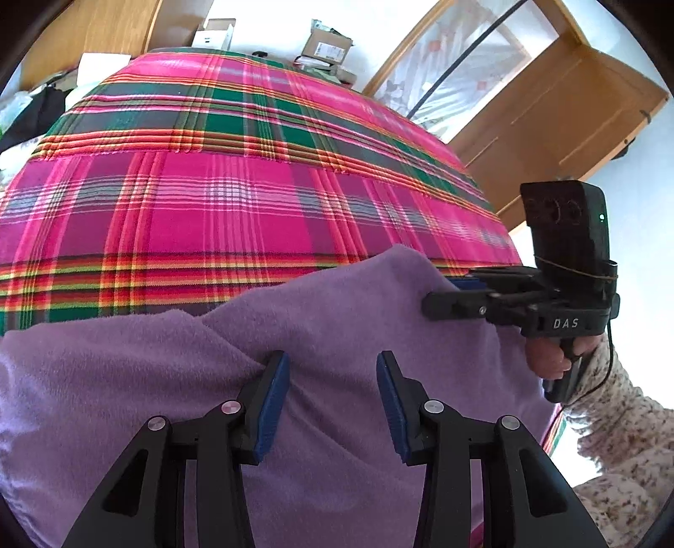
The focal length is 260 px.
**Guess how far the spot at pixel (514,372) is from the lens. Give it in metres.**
0.208

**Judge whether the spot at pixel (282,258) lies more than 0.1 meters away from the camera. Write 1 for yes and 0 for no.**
1

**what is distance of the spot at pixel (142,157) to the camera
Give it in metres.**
0.132

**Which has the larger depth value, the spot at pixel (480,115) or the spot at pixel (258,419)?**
spot at pixel (480,115)

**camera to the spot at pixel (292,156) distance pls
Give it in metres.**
0.211

